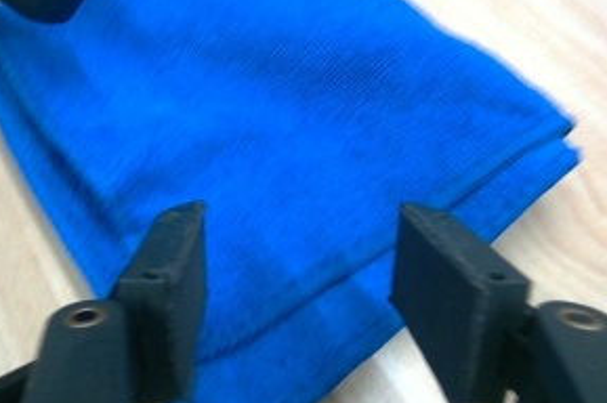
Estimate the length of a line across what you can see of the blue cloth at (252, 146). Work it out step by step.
True span ≈ 13.8 cm
Edge pixels: (70, 253), (448, 33)
Span in pixels = sqrt((448 - 70)^2 + (253 - 33)^2) = 437 px
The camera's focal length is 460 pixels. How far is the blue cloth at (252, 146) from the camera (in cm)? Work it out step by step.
Depth = focal length * true span / span in pixels = 460 * 13.8 / 437 = 14.5 cm
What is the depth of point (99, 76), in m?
0.16
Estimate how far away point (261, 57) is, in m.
0.15
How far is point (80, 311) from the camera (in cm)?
6.5
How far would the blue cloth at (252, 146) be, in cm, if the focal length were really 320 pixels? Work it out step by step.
Depth = focal length * true span / span in pixels = 320 * 13.8 / 437 = 10.1 cm
